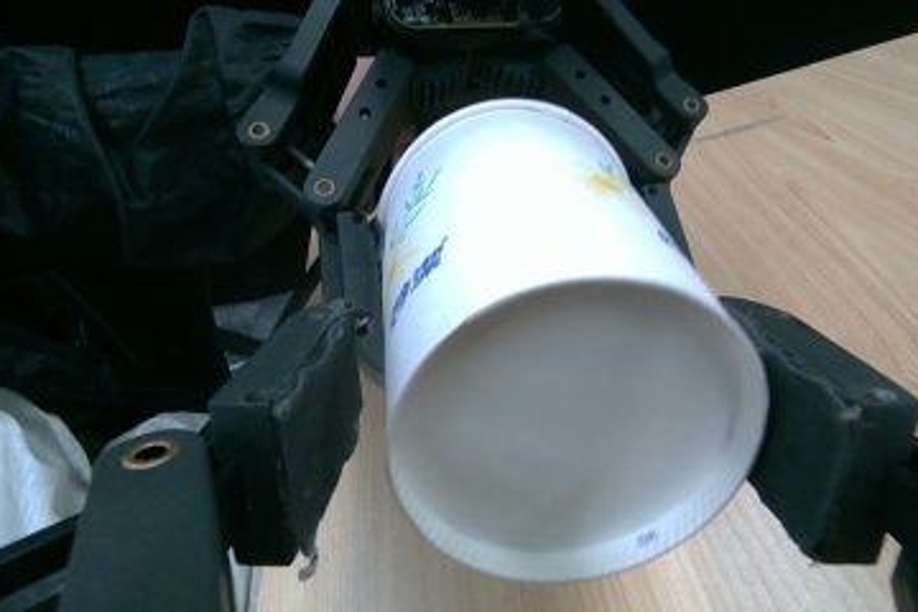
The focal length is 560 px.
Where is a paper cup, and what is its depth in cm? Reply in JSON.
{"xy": [577, 388], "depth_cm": 8.0}
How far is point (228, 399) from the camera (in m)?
0.066
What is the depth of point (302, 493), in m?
0.071
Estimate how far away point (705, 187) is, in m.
0.390
